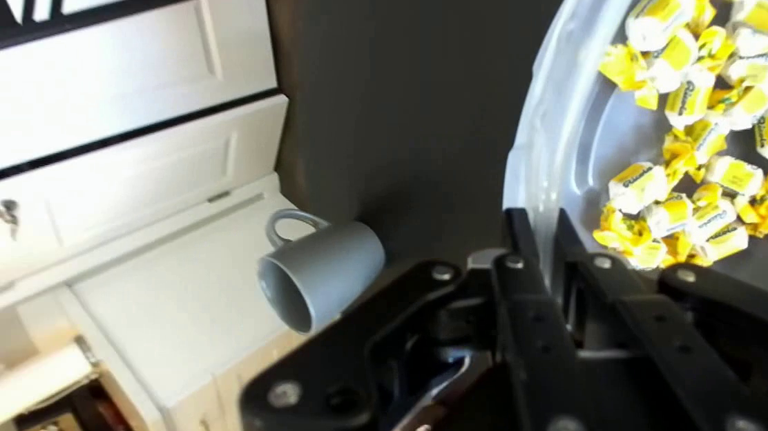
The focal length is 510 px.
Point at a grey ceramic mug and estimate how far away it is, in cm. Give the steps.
Position in the image: (331, 269)
Edges: (258, 263), (370, 286)
Apparent size = √((370 - 258)² + (286 - 263)²) = 114 px
Actual size ≈ 11.6 cm
Distance from the camera = focal length × actual size / apparent size = 510 × 11.6 / 114 = 51.9 cm
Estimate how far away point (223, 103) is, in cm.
163.0
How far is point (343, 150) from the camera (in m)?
0.521
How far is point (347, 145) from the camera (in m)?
0.512
